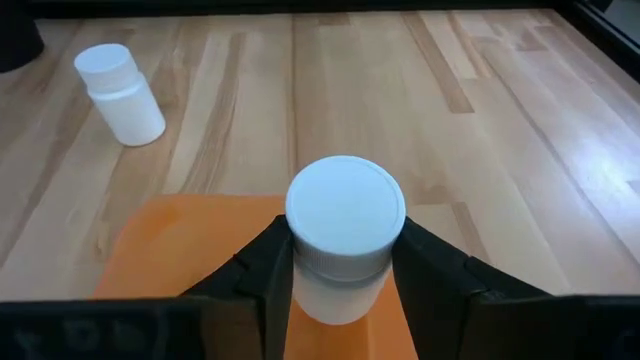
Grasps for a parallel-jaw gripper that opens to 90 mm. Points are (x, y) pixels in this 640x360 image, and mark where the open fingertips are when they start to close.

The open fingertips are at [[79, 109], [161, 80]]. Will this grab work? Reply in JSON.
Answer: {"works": true}

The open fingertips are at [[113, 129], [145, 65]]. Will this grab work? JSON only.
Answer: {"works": true}

